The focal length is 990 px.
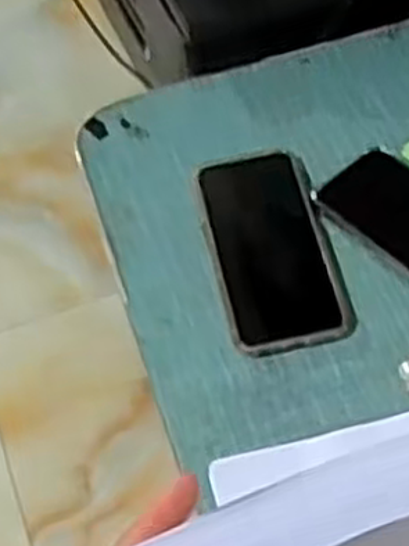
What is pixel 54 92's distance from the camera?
1474 millimetres

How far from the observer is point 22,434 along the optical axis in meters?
1.245

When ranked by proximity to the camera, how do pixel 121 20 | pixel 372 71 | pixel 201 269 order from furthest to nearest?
1. pixel 121 20
2. pixel 372 71
3. pixel 201 269

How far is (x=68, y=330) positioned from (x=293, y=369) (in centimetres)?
71.0

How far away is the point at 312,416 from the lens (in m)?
0.627

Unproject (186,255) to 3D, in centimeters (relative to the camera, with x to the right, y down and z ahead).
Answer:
(-1.3, -1.2, 71.1)

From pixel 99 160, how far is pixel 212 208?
10.9cm

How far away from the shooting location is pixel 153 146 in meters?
0.776

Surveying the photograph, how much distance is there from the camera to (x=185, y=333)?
666mm

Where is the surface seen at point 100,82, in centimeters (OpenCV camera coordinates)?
(-15.4, -28.3, 147.8)

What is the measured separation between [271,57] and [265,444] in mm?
355

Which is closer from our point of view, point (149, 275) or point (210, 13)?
point (149, 275)

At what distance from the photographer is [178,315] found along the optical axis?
2.221 ft

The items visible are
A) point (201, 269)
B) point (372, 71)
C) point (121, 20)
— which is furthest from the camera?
point (121, 20)

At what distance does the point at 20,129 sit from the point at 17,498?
1.865 feet

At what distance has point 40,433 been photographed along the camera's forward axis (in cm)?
125.8

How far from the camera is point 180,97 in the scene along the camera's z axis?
80.6 cm

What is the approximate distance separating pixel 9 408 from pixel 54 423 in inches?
2.44

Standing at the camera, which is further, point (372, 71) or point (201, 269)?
point (372, 71)

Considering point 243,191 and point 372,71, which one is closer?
point 243,191

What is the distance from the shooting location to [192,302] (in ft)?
2.238

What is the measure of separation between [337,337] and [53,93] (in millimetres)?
926

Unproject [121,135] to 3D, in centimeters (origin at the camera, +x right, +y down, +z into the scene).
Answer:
(-6.6, -10.9, 78.6)
